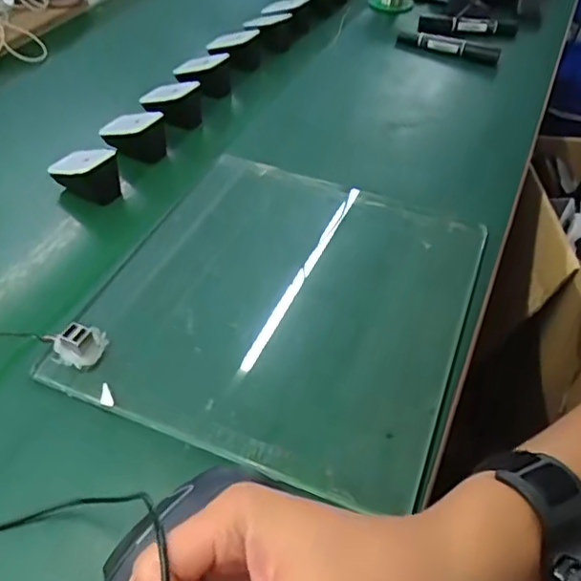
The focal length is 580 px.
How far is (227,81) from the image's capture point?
729 millimetres

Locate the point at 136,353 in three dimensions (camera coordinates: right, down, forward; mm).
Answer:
(-114, 46, 429)

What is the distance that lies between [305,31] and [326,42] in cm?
3.6

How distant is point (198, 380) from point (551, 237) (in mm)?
444

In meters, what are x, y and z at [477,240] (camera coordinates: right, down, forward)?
(0.169, -0.045, 0.524)

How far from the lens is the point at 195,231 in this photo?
517 mm

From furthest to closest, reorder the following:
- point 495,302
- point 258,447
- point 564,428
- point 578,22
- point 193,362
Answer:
point 578,22
point 495,302
point 193,362
point 258,447
point 564,428

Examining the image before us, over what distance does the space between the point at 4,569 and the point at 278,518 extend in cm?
19.0

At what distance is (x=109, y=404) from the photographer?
0.390m

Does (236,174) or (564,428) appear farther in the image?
(236,174)

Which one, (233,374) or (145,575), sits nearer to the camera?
(145,575)

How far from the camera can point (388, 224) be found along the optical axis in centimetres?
52.6

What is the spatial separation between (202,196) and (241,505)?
371 mm

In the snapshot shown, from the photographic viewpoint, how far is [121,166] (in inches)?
24.32

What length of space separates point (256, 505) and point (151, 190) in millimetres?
461

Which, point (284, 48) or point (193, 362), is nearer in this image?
point (193, 362)

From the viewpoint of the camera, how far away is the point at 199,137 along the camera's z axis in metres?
0.681

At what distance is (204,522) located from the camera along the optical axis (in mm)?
233

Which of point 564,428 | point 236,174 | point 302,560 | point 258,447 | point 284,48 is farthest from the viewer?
point 284,48

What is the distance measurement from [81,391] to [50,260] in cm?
16.5

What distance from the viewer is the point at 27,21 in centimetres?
83.0

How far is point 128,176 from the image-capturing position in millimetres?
622

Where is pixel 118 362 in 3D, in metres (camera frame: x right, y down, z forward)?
(-0.125, 0.052, 0.421)
